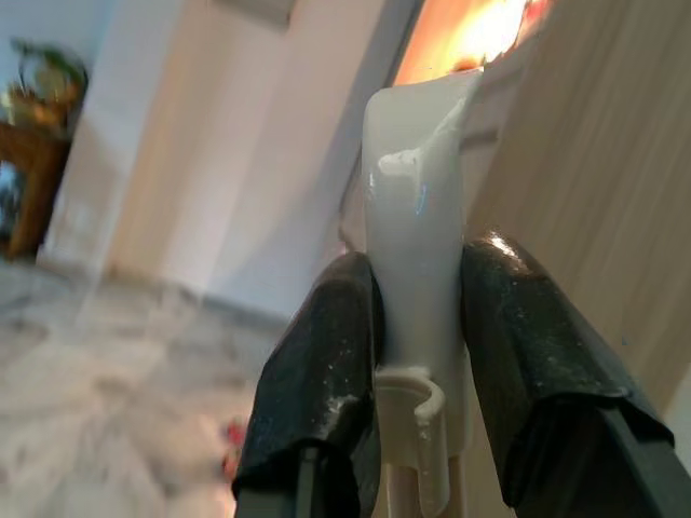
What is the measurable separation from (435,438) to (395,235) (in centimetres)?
3.7

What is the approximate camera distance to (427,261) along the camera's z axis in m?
0.09

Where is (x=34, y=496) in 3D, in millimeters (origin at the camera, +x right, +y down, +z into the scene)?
(-726, 566, 1018)

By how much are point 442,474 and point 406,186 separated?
0.175ft

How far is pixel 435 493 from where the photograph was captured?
7.8 centimetres

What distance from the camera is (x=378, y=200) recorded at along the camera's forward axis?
0.288 ft

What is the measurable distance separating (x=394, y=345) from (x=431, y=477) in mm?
24

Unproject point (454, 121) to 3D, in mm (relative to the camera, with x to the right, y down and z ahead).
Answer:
(21, -26, 88)

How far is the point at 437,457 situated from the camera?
0.249 ft

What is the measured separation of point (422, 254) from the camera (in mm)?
85

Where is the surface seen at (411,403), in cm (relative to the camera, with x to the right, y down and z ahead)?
(1.2, 2.7, 7.8)

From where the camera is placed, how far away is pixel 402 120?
0.09m

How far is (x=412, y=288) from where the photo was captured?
8.5 centimetres

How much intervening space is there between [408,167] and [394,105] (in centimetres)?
1.7

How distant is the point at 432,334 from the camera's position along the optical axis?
84mm

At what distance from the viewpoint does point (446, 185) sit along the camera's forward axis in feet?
0.28
